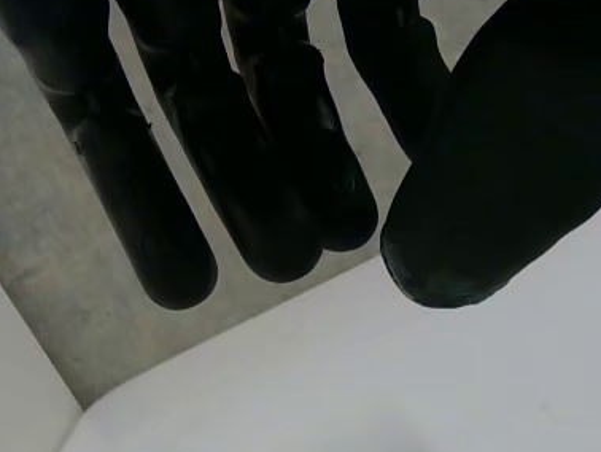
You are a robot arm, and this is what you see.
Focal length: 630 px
1. Which is the more distant of the spot at pixel x=210, y=239 and the spot at pixel x=589, y=444?
(A) the spot at pixel x=589, y=444
(B) the spot at pixel x=210, y=239
B
2. Which one is closer to the lens, the spot at pixel x=156, y=362 or the spot at pixel x=32, y=432, in this image?
(A) the spot at pixel x=32, y=432
(B) the spot at pixel x=156, y=362
A
3. camera to the spot at pixel x=240, y=373 distance pls
(A) 136 millimeters
(B) 255 millimeters
(C) 480 millimeters
C
